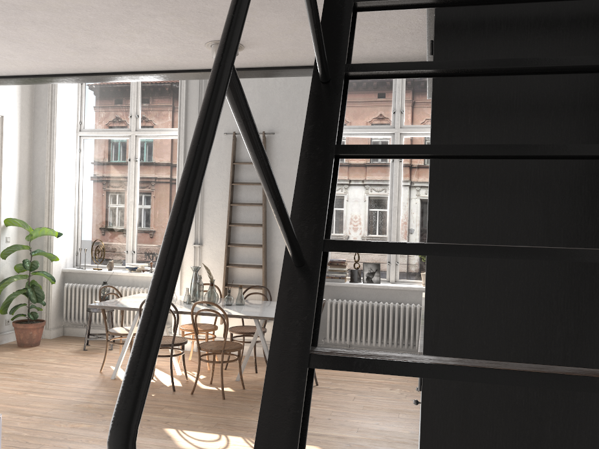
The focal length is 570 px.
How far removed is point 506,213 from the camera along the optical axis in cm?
159

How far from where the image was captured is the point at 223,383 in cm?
588

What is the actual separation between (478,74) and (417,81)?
20.0 ft

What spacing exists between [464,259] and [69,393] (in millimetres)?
4809

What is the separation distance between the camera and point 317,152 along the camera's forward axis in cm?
130

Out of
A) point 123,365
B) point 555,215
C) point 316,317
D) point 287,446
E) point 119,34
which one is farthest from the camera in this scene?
point 123,365

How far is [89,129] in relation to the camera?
8.22 m

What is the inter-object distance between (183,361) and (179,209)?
5.58 metres

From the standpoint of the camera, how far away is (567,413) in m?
1.55

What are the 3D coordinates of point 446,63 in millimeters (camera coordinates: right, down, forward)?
(347, -380, 1366)

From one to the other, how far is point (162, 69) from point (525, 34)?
2059 millimetres

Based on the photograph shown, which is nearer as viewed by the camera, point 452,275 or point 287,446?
point 287,446

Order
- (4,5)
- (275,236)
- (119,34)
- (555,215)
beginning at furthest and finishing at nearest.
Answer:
1. (275,236)
2. (119,34)
3. (4,5)
4. (555,215)

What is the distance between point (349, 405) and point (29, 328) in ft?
14.1

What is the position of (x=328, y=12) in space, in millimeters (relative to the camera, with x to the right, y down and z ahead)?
(77, -553, 1508)

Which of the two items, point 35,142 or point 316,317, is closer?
point 316,317

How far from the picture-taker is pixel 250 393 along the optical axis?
5.57 metres

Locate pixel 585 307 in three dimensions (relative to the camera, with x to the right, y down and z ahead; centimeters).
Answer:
(77, 22, 154)

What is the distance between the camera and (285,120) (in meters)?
7.09

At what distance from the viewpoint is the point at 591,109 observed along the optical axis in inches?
60.7

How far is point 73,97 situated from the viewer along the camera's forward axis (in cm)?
814

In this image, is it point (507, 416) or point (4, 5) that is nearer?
point (507, 416)

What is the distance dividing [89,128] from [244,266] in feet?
10.6
